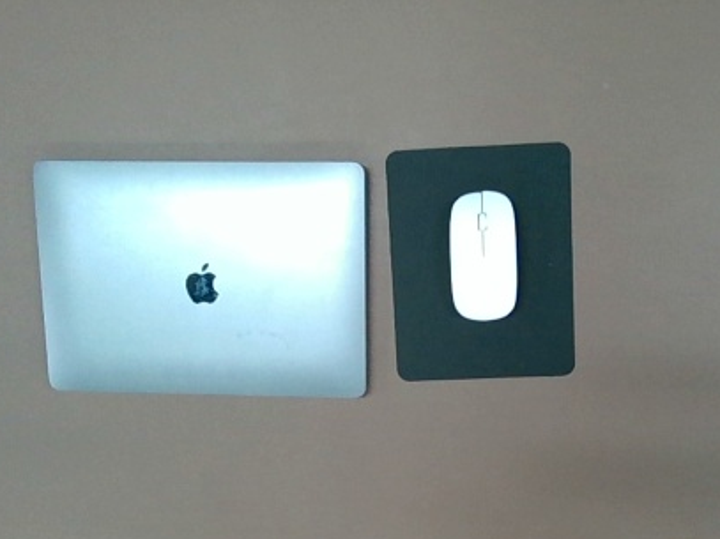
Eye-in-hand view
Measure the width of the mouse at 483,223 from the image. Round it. roughly 6 cm
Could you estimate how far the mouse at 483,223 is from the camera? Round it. Maybe 61 cm.
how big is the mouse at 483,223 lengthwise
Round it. Probably 11 cm.
